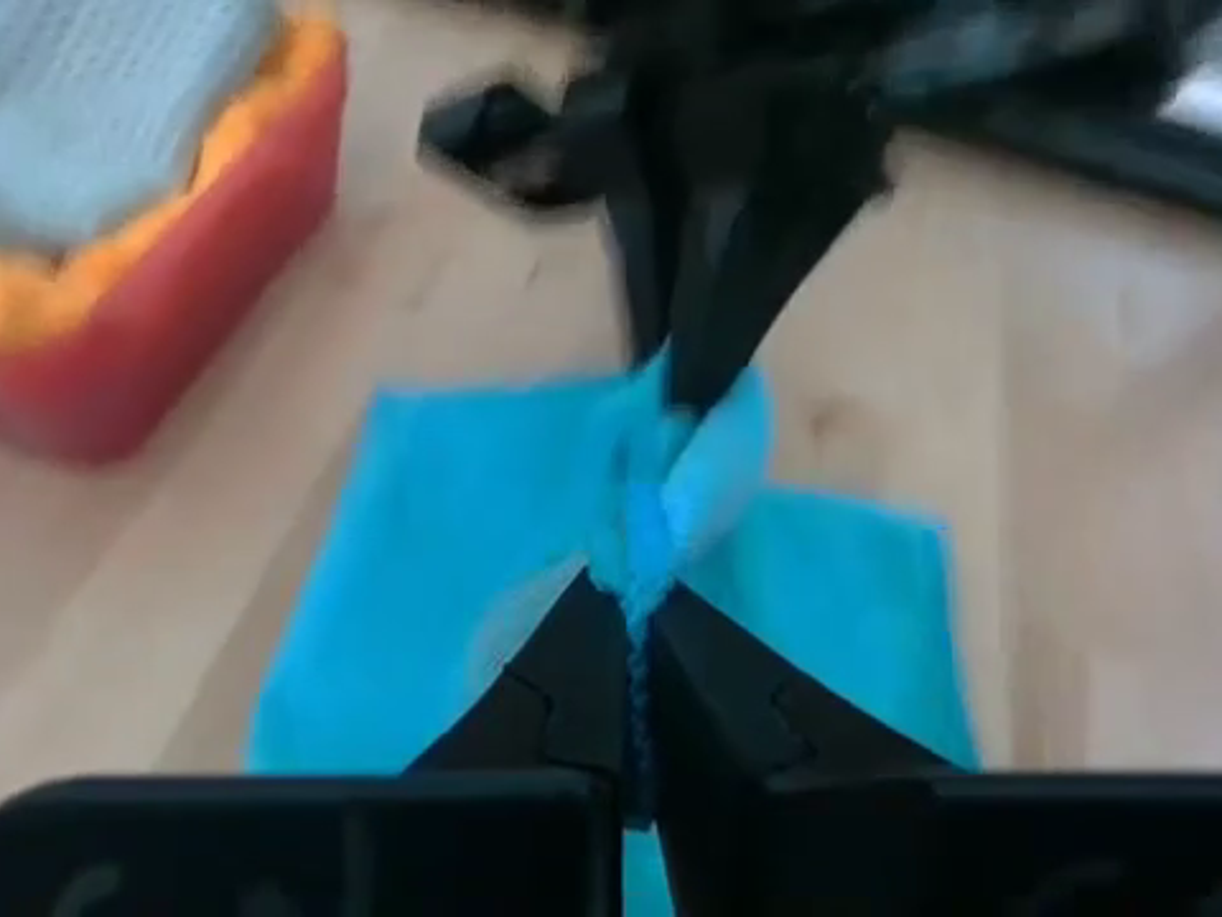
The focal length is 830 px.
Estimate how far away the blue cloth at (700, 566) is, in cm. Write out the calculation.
True size ~ 21.3 cm
Opposite edges: (311, 572), (945, 563)
Size in the image = sqrt((945 - 311)**2 + (572 - 563)**2) = 634 px
Depth = focal length * true size / size in the image = 830 * 21.3 / 634 = 27.9 cm
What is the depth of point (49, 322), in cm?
21.1
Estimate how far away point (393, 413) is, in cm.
29.0
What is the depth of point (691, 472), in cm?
17.9
